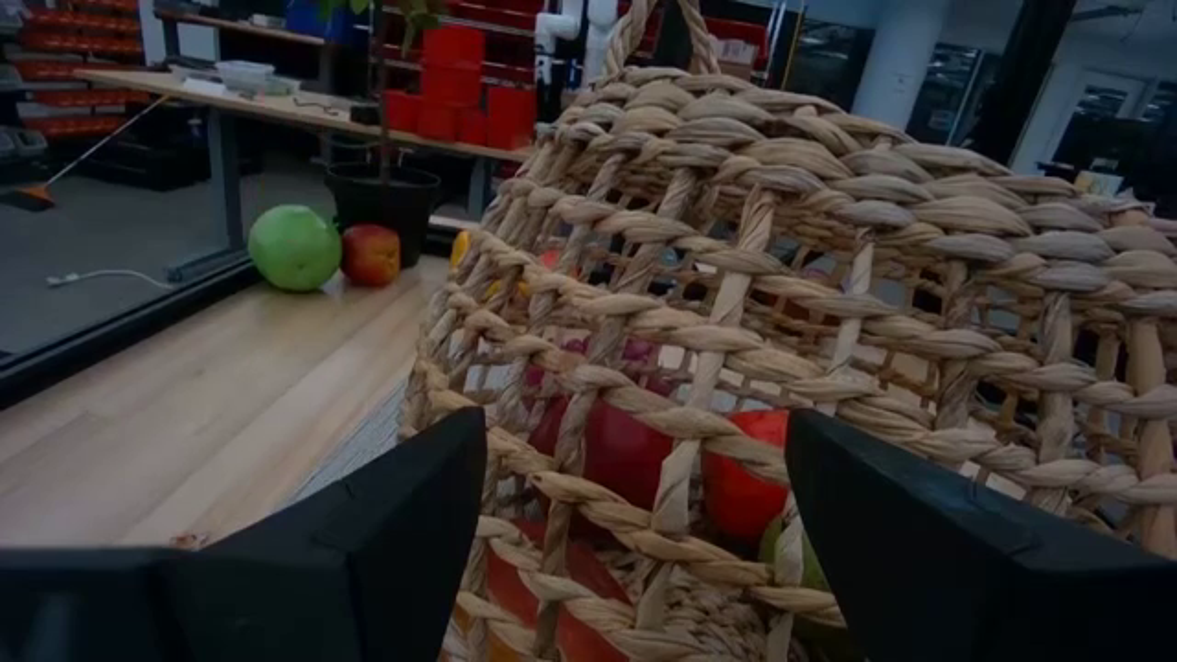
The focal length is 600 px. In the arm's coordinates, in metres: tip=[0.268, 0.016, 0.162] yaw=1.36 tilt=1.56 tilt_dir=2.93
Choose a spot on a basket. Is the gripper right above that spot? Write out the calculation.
Basket: at (705, 184)
Going straight down, the gripper lands: below the image
Offset right in the image ≈ 0.012 m
Offset up in the image ≈ 0.062 m
Image right, in the arm's axes = (cos(yaw), sin(yaw)) = (cos(1.36), sin(1.36)) = (0.209, 0.978)
Image up, in the arm's axes = (-sin(yaw), cos(yaw)) = (-0.978, 0.209)
Move = offset right × image right + offset up × image up = 0.012 × (0.209, 0.978) + 0.062 × (-0.978, 0.209) = (-0.058, 0.025) m
Target = tip + move = (0.268, 0.016) + (-0.058, 0.025) = (0.210, 0.041) m
Length of the move = √((-0.058)² + 0.025²) = 0.063 m
Lined up (within 0.02 m)? 0.063 ≥ 0.02, so no
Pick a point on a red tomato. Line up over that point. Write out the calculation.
Red tomato: at (745, 499)
Going straight down, the gripper lands: below the image
Offset right in the image ≈ 0.064 m
Offset up in the image ≈ 0.105 m
Image right, in the arm's axes = (cos(yaw), sin(yaw)) = (cos(1.36), sin(1.36)) = (0.209, 0.978)
Image up, in the arm's axes = (-sin(yaw), cos(yaw)) = (-0.978, 0.209)
Move = offset right × image right + offset up × image up = 0.064 × (0.209, 0.978) + 0.105 × (-0.978, 0.209) = (-0.089, 0.085) m
Target = tip + move = (0.268, 0.016) + (-0.089, 0.085) = (0.179, 0.101) m
Length of the move = √((-0.089)² + 0.085²) = 0.123 m
Lined up already (within 0.02 m)? 0.123 ≥ 0.02, so no
